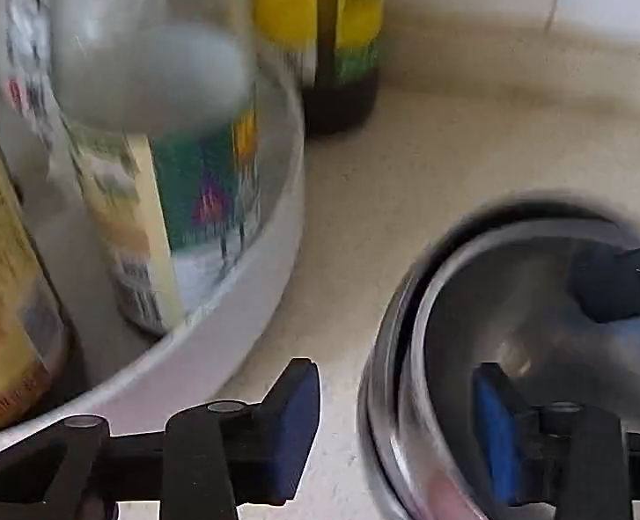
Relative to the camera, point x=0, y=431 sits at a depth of 193 mm.
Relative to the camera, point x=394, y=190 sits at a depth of 330 mm.
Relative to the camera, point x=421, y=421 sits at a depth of 147 mm.
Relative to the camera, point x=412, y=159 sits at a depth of 346 mm.
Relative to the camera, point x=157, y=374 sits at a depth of 196 mm.
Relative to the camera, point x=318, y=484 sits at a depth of 222 mm.
